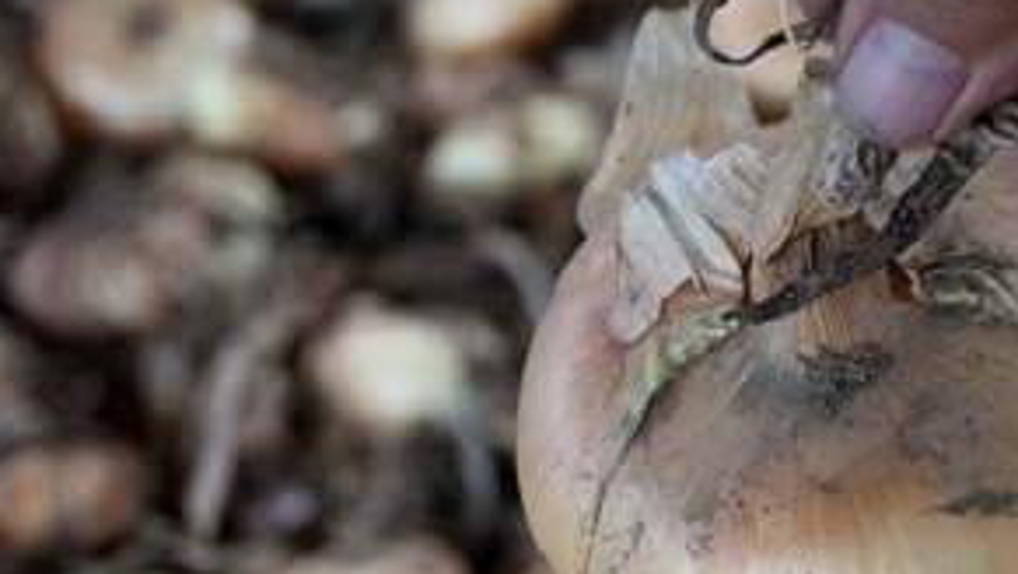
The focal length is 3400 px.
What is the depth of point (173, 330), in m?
0.650
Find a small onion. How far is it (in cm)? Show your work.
Position in the image: (148, 250)
Endpoints: (15, 302), (281, 194)
Apparent size = √((281 - 15)² + (302 - 194)²) = 287 px
Real size ≈ 5.5 cm
Depth = focal length · real size / apparent size = 3400 · 5.5 / 287 = 65.2 cm
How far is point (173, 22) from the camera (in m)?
0.682
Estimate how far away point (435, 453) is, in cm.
63.6
